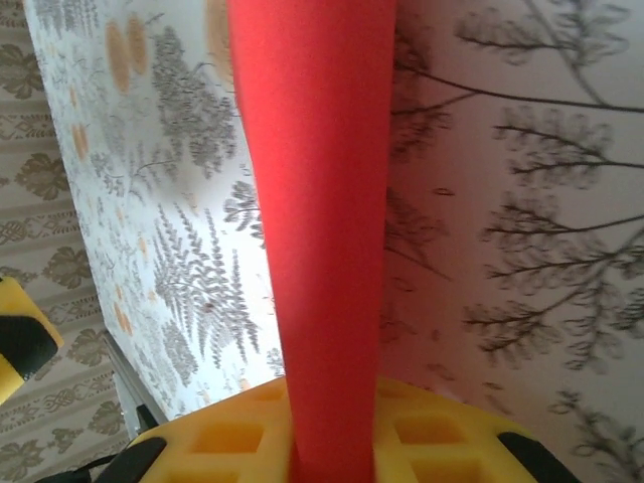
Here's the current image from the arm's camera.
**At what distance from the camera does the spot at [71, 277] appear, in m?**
0.611 m

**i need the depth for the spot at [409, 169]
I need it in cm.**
9.1 cm

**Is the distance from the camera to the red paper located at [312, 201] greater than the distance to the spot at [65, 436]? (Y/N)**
N

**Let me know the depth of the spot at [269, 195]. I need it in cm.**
5.6 cm

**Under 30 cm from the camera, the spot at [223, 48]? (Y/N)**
Y

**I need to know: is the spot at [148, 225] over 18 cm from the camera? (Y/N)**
Y

